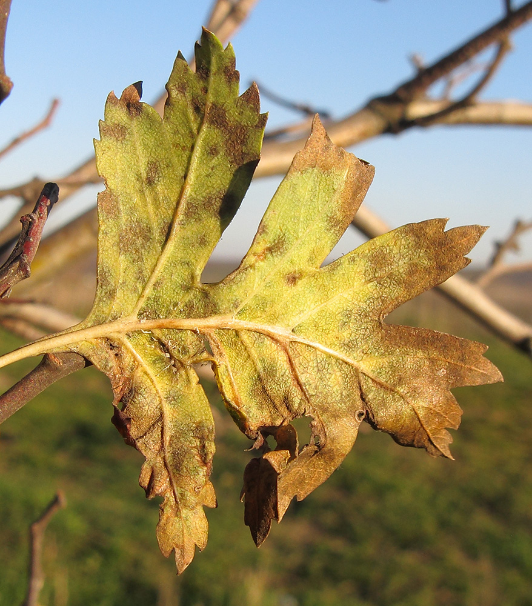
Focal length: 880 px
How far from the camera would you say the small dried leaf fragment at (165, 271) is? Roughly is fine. ~78 mm.
